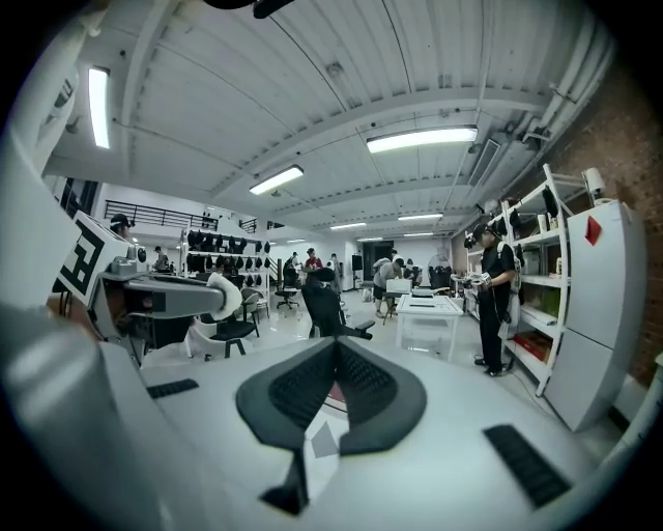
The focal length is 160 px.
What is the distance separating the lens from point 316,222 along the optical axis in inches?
195.84

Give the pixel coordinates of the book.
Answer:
[333,395]

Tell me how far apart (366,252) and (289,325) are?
11.841ft

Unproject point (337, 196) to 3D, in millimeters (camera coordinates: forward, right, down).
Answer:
(3649, 28, -1589)

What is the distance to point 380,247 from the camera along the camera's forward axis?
5.273 metres

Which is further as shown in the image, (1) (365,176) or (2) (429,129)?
(1) (365,176)

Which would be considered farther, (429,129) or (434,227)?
(434,227)

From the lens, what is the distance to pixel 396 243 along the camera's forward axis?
5.130 metres

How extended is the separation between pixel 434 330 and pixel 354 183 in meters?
2.989

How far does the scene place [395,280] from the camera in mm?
2880

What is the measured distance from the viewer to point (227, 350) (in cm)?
93.9

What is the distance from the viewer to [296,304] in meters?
4.489

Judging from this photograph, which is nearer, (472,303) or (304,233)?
(472,303)

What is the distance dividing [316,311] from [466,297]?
373.1 cm

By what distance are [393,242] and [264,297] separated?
14.202 feet

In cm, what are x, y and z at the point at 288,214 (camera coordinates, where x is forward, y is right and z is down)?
(436.9, -139.4, -139.2)

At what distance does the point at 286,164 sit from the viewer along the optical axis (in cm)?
235.3

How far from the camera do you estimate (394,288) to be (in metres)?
2.861
